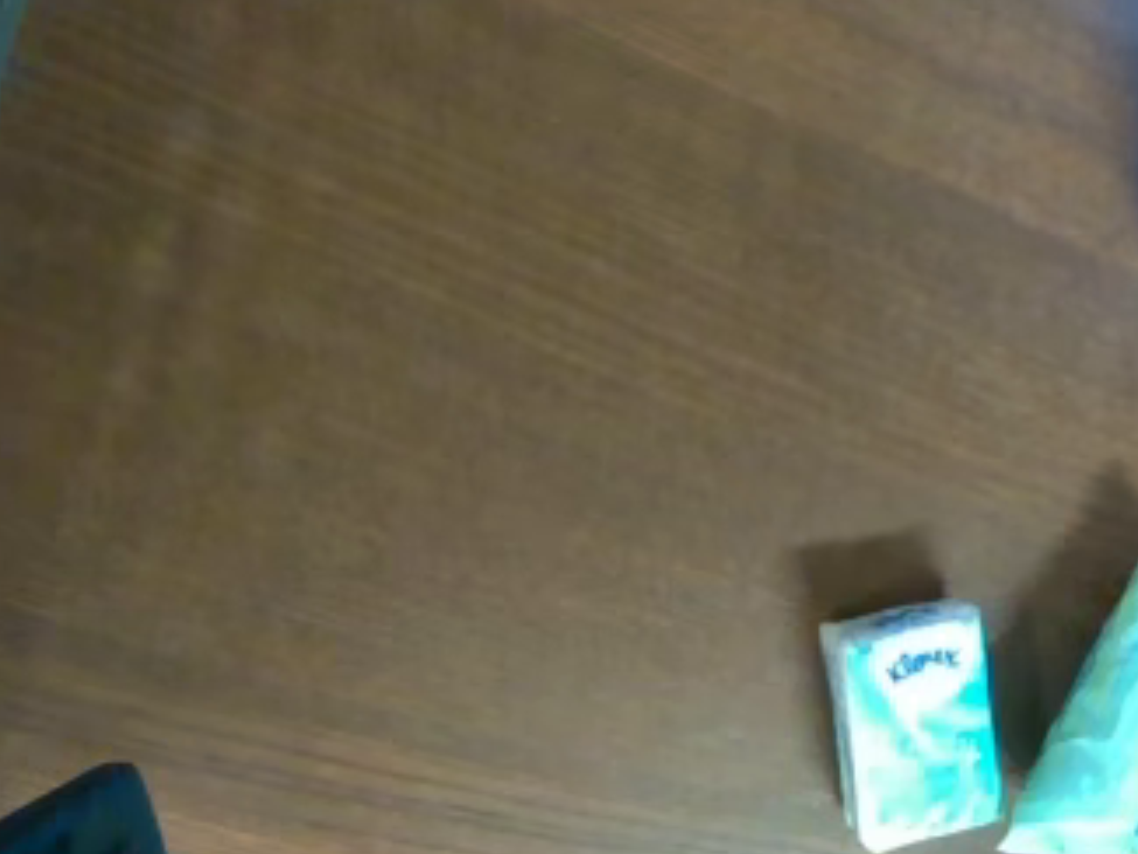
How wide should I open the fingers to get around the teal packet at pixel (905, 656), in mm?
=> 52 millimeters wide.
